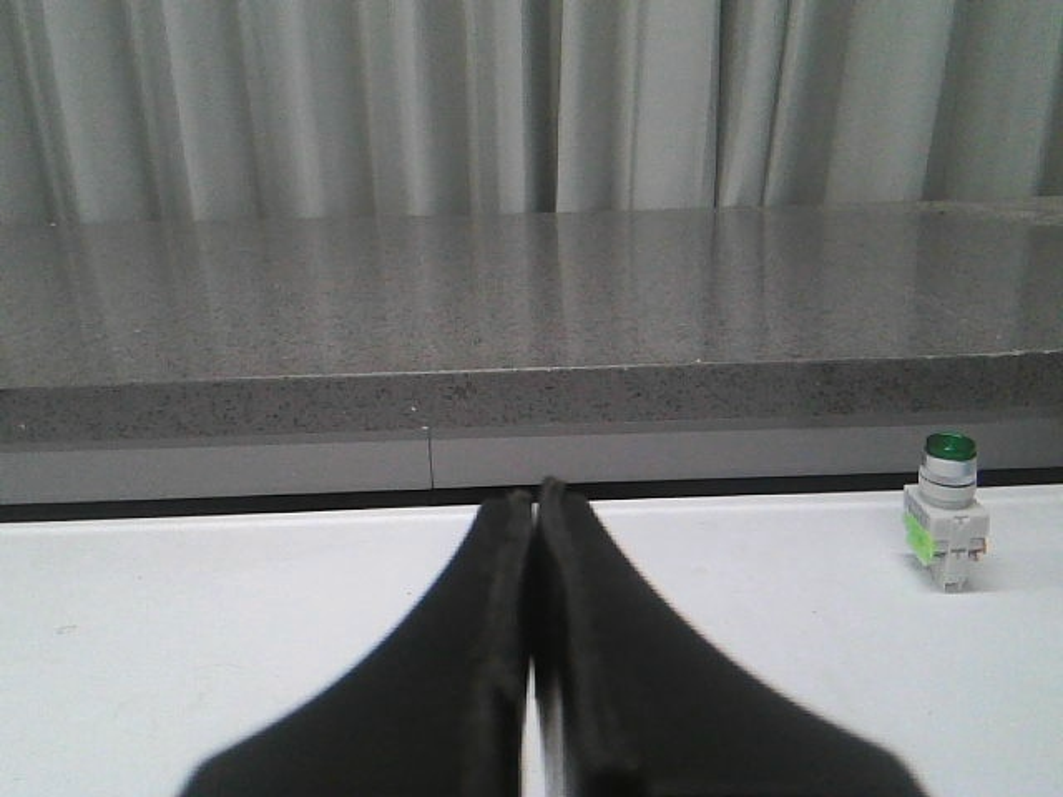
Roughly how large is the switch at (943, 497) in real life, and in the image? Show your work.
Actual size ~ 8.5 cm
Edge pixels: (935, 432), (956, 590)
Size in the image = sqrt((956 - 935)**2 + (590 - 432)**2) = 159 px
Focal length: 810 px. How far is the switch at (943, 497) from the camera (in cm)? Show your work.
Depth = focal length * actual size / size in the image = 810 * 8.5 / 159 = 43.3 cm
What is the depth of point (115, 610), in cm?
44.6
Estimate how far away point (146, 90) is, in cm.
106.7
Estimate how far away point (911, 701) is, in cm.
36.5
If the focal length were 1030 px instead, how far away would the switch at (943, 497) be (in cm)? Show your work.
Depth = focal length * actual size / size in the image = 1030 * 8.5 / 159 = 55.1 cm
